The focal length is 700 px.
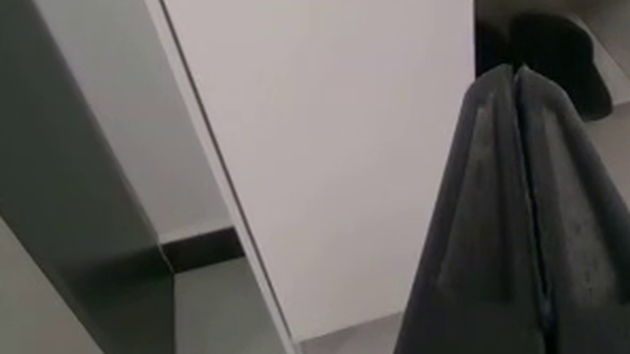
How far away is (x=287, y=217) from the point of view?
0.750 metres

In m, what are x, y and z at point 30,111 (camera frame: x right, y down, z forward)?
(-0.287, -0.071, 0.788)

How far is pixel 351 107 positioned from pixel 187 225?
0.551 meters

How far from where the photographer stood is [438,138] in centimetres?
69.6

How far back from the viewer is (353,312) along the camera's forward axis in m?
0.890

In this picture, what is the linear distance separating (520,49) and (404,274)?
32.1 centimetres

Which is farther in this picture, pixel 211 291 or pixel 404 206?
pixel 211 291

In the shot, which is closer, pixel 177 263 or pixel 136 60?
pixel 136 60

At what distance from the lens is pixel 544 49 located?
0.855 metres

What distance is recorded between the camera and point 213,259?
46.75 inches

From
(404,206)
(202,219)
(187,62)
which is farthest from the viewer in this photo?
(202,219)

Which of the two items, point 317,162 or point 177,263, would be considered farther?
point 177,263

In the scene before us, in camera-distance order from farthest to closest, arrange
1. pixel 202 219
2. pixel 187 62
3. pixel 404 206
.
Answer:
pixel 202 219, pixel 404 206, pixel 187 62

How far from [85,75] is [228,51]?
395 millimetres

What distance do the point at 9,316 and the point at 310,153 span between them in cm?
35.9

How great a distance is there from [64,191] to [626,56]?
0.672 metres

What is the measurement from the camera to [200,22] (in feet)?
1.886

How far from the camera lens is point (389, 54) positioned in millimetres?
617

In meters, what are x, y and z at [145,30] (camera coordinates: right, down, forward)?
(-0.201, -0.180, 0.891)

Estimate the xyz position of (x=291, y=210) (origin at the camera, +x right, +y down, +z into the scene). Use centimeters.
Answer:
(-2.0, 3.4, 74.5)

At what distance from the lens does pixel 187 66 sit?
60.3cm

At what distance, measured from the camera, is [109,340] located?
86.7cm

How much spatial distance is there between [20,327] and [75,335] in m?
0.055
